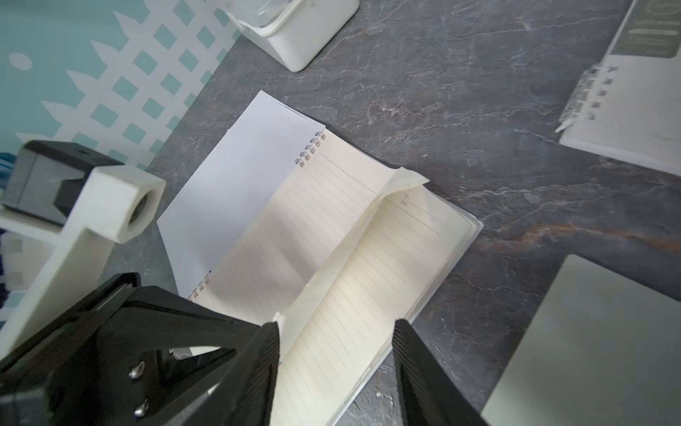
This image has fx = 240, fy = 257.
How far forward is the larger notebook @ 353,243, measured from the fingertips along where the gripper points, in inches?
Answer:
3.8 in
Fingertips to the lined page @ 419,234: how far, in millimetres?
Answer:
109 mm
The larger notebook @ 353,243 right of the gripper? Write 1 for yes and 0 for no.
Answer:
1
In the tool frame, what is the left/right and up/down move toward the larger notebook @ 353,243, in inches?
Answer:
0.5 in to the right; 0.8 in down
